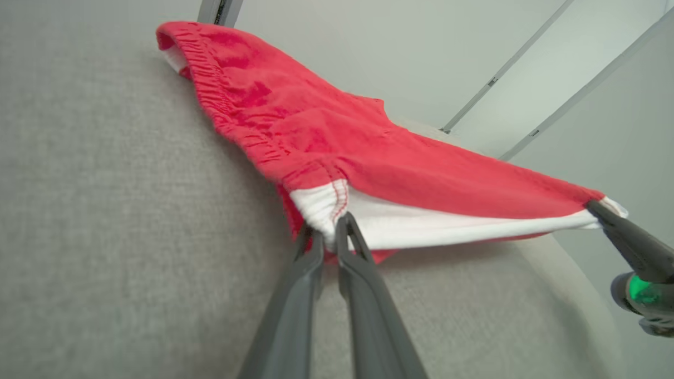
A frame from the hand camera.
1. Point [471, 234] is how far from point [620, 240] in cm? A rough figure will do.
About 17 centimeters, straight-line.
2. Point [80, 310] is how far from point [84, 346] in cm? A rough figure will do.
About 1 centimeter, straight-line.
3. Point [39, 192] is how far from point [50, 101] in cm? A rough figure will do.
About 5 centimeters, straight-line.
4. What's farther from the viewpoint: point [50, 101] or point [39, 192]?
It would be point [50, 101].
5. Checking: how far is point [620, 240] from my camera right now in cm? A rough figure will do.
About 22 centimeters.
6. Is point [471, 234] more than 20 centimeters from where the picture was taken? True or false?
false
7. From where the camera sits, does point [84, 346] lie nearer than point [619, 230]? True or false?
true
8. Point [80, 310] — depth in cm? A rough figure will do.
It's roughly 7 centimeters from the lens.
